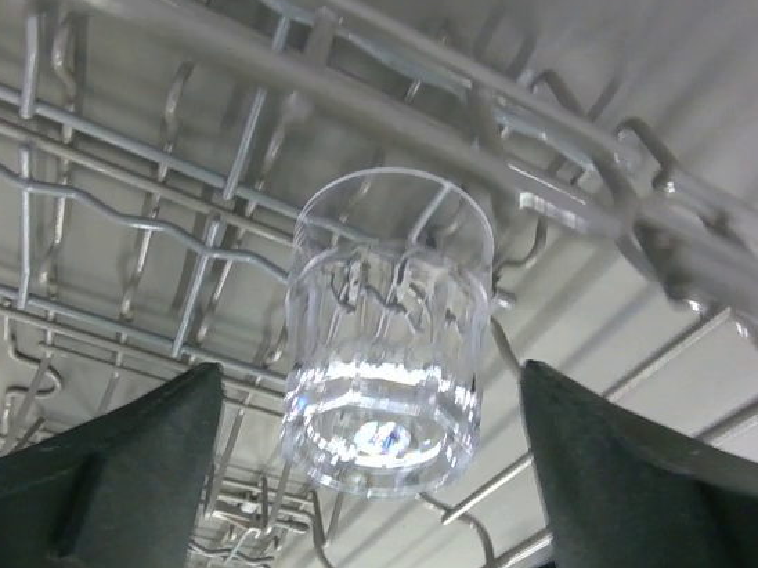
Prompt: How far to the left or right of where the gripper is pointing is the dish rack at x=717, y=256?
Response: Right by 5.0 centimetres

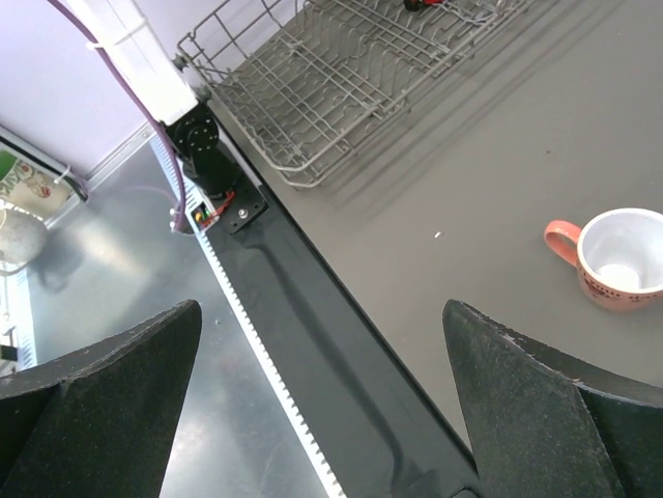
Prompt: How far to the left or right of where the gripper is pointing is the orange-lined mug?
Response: Right by 25.3 centimetres

